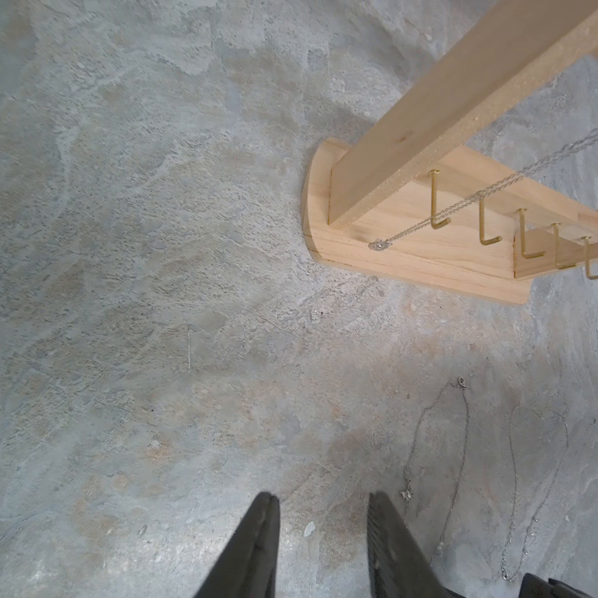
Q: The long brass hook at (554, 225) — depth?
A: 23.7 centimetres
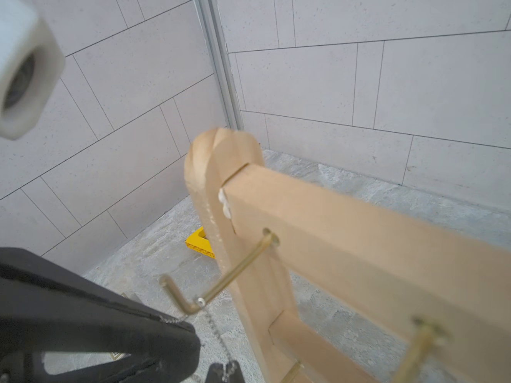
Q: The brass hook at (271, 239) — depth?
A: 7.7 centimetres
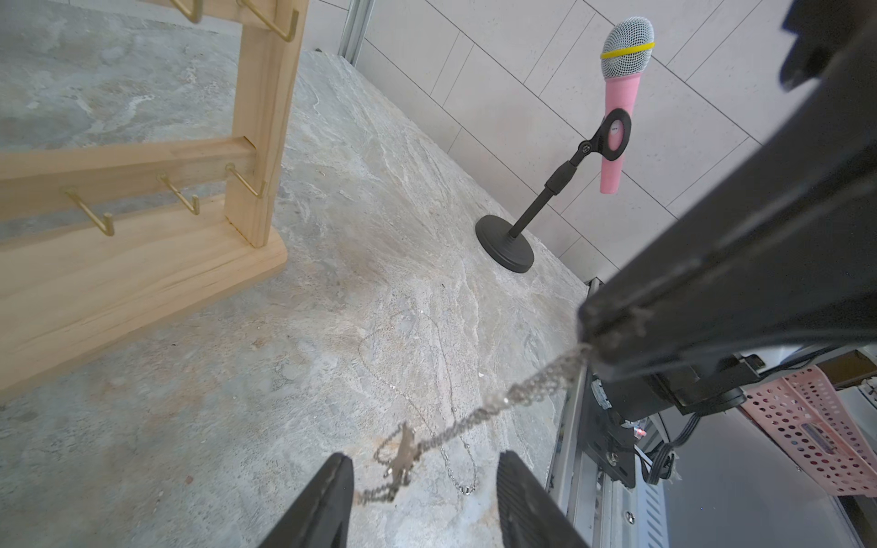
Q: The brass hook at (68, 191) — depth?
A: 14.4 centimetres
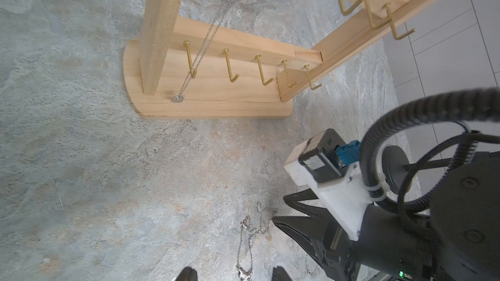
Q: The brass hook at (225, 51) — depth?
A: 18.8 centimetres
